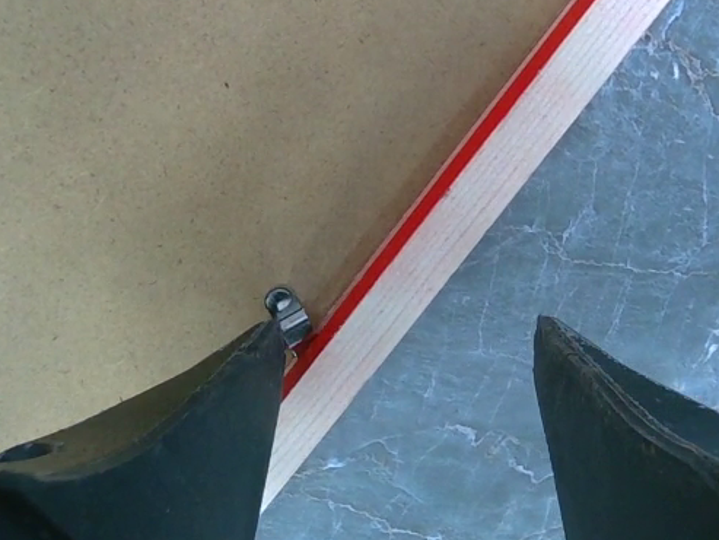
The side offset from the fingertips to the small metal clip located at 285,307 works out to 0.030 m to the left.
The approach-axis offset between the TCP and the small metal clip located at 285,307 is 0.006 m.
